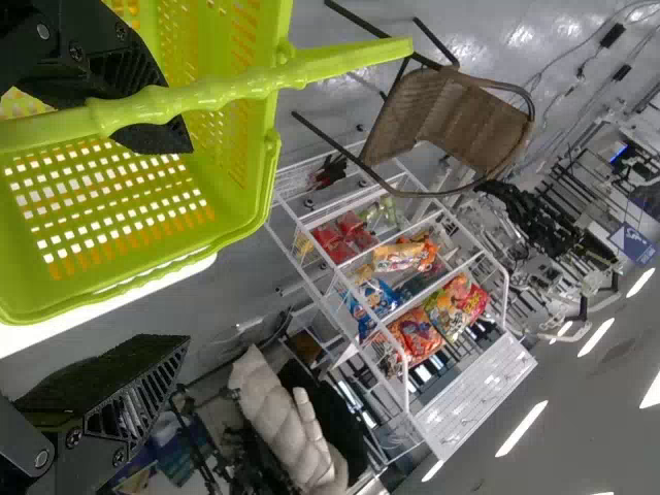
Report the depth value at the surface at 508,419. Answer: The camera is 6.79 meters from the surface at 508,419.
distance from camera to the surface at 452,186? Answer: The surface at 452,186 sits about 3.75 meters away.
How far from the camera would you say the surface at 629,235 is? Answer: 5.81 meters.
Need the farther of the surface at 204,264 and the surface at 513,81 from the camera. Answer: The surface at 513,81 is further.
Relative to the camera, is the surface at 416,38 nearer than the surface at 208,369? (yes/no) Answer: Yes.
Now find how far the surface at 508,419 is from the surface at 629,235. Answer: Close to 3.49 meters.
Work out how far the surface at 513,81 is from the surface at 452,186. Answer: Looks like 1.03 meters.
